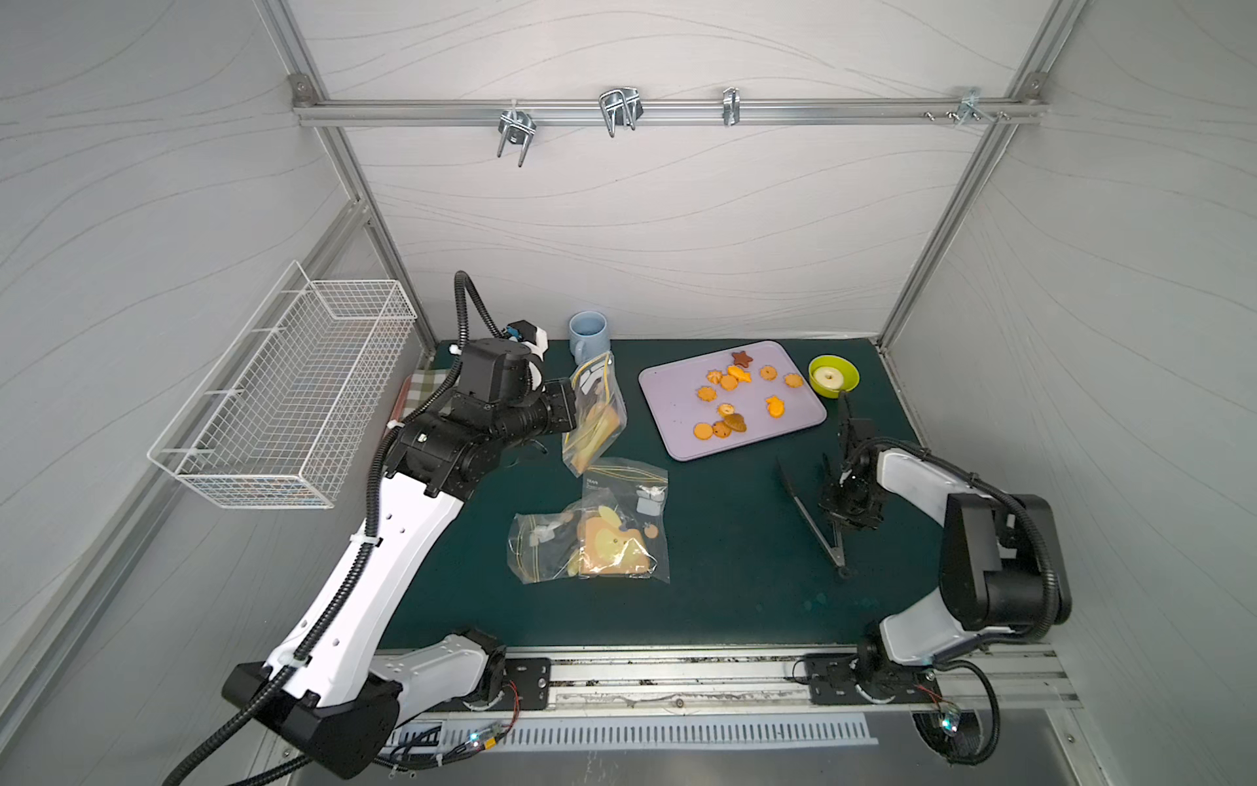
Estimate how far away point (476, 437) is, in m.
0.459
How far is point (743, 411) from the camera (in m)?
1.092
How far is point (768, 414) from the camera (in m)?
1.093
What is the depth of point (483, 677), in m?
0.646
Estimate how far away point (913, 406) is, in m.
1.180
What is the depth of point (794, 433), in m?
1.024
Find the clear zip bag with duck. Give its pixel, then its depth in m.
(594, 537), 0.861 m
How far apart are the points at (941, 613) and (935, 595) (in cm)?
1.9
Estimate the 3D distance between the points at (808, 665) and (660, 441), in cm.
48.7
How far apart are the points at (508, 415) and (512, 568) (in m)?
0.431
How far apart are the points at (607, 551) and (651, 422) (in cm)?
32.9
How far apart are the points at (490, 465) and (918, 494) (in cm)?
51.7
